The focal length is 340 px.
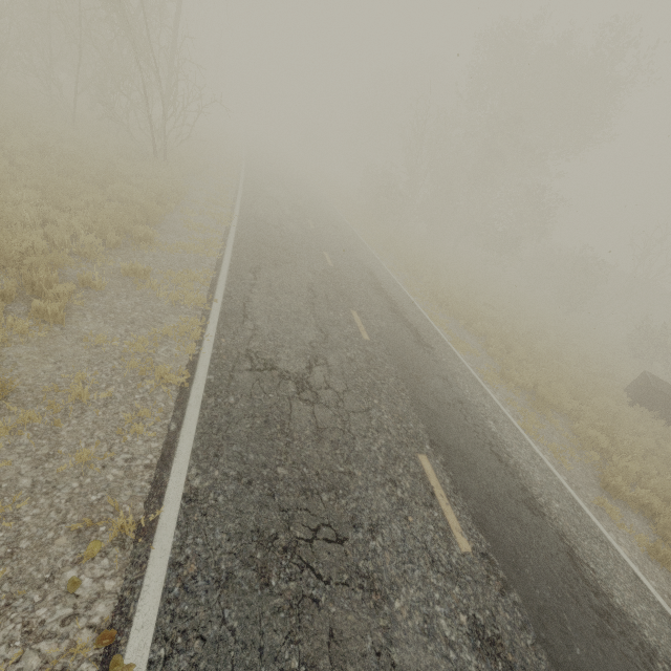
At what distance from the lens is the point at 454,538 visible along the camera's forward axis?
4445 millimetres

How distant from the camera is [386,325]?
32.1 ft

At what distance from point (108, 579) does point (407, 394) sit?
5.44m

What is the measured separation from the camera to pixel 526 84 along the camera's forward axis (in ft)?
87.5

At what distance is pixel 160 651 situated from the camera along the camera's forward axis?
260 centimetres

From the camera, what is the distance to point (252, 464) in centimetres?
424

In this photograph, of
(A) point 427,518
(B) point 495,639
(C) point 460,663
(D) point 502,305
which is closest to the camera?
(C) point 460,663

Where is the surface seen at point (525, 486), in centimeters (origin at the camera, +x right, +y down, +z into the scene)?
(345, 275, 608)

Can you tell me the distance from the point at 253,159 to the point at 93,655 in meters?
33.9

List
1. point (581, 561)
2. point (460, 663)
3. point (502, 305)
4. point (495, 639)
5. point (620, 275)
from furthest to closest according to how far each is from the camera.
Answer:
point (620, 275) → point (502, 305) → point (581, 561) → point (495, 639) → point (460, 663)

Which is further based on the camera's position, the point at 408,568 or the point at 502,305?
the point at 502,305

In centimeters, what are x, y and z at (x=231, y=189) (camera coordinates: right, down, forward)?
(-550, -772, 1770)

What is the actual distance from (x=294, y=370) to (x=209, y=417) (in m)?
1.91

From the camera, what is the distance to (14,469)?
337cm

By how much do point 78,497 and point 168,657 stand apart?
1.75 metres

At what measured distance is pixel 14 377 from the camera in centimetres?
418

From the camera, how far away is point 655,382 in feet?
48.4

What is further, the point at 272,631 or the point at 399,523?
the point at 399,523

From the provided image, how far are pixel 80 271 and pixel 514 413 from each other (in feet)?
34.8

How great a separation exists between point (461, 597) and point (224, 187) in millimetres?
18762

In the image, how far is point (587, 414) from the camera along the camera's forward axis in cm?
1022

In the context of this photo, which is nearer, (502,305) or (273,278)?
(273,278)

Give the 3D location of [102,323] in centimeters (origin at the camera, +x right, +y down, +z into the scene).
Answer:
(-389, -20, 559)
